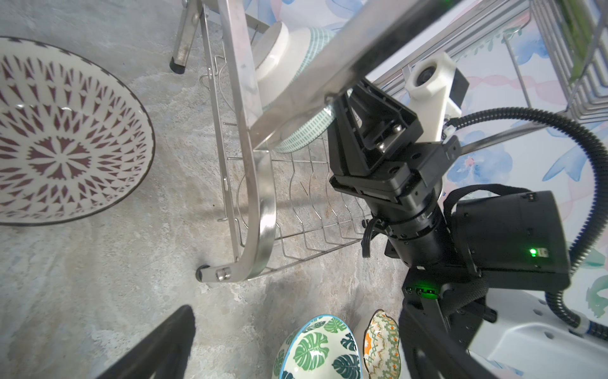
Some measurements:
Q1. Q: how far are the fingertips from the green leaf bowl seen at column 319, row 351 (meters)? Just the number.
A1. 0.232

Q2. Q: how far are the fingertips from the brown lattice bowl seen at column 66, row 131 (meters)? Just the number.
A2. 0.224

